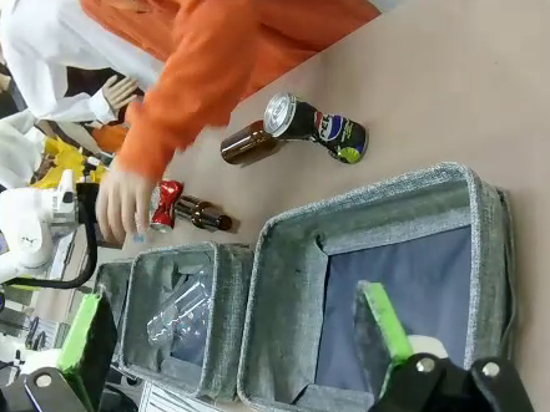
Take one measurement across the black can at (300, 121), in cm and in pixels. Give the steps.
Actual size ≈ 13.7 cm
Edge pixels: (265, 109), (365, 145)
Size in pixels = √((365 − 265)² + (145 − 109)²) = 106 px
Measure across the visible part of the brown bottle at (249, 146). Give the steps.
Actual size ≈ 6.1 cm
Edge pixels: (240, 131), (257, 160)
Size in pixels = √((257 − 240)² + (160 − 131)²) = 34 px
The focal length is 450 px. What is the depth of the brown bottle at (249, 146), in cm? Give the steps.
Depth = focal length × actual size / size in pixels = 450 × 6.1 / 34 = 80.7 cm
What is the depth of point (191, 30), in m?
0.604
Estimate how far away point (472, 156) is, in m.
0.417
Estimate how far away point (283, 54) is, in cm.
82.9
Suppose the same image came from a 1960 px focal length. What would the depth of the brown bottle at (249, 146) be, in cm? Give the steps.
Depth = focal length × actual size / size in pixels = 1960 × 6.1 / 34 = 351.6 cm
